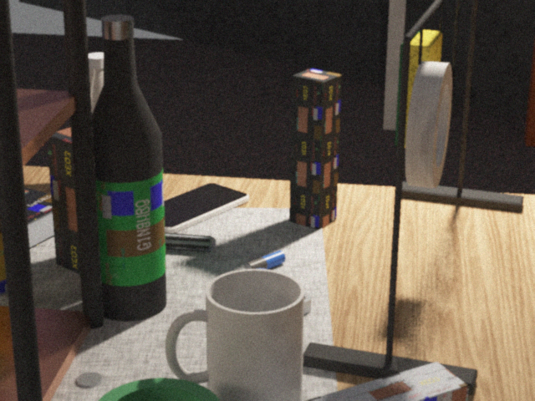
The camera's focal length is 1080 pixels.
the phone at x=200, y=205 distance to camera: 135.5 centimeters
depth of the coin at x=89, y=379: 98.8 centimeters
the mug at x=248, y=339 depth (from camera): 90.0 centimeters
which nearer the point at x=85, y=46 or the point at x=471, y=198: the point at x=85, y=46
